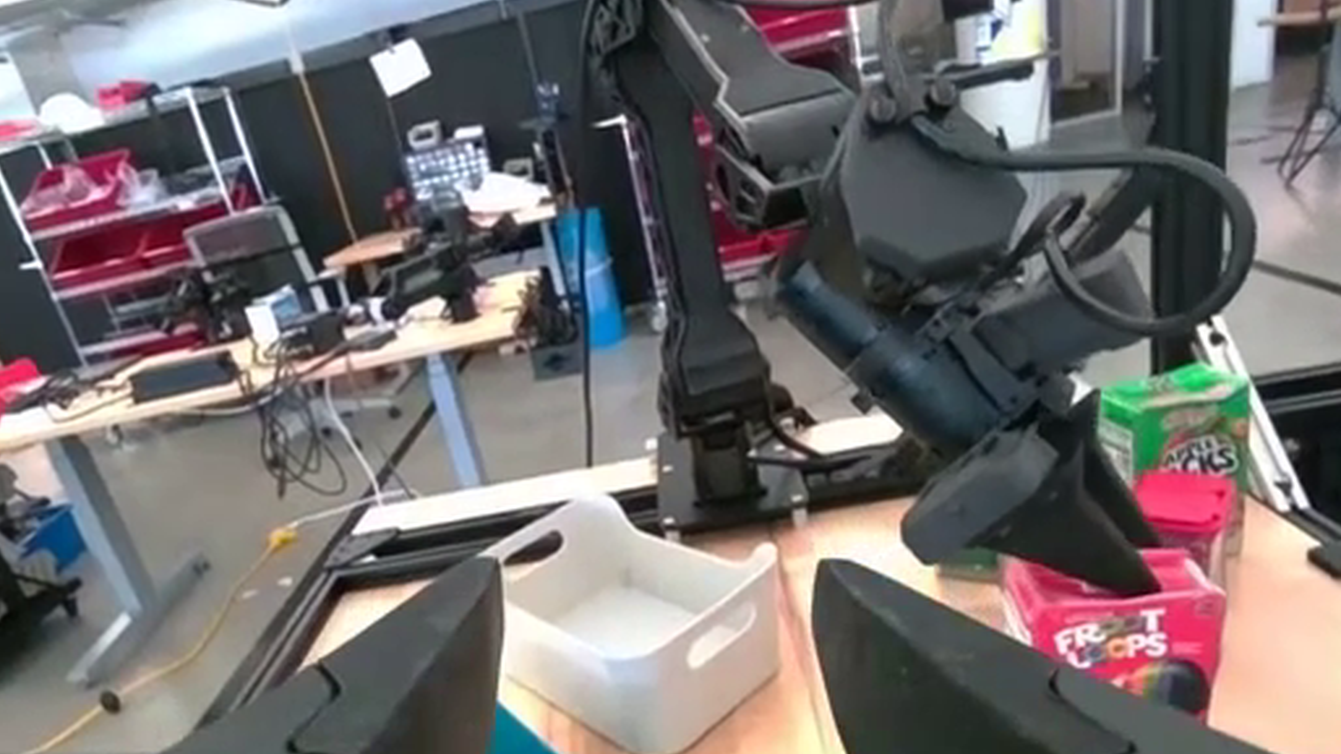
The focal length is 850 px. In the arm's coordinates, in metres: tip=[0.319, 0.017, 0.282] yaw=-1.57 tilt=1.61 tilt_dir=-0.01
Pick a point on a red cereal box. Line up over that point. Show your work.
Red cereal box: at (1144, 643)
Where the gripper would land: below the picture
Offset right in the picture ≈ 0.187 m
Offset up in the picture ≈ 0.209 m
Picture right, in the arm's axes = (cos(yaw), sin(yaw)) = (cos(-1.57), sin(-1.57)) = (0.001, -1.000)
Picture up, in the arm's axes = (-sin(yaw), cos(yaw)) = (1.000, 0.001)
Move = offset right · picture right + offset up · picture up = 0.187 · (0.001, -1.000) + 0.209 · (1.000, 0.001) = (0.209, -0.187) m
Target = tip + move = (0.319, 0.017) + (0.209, -0.187) = (0.528, -0.170) m
Distance to move = √(0.209² + (-0.187)²) = 0.280 m
Lined up already (within 0.02 m)? 0.280 ≥ 0.02, so no
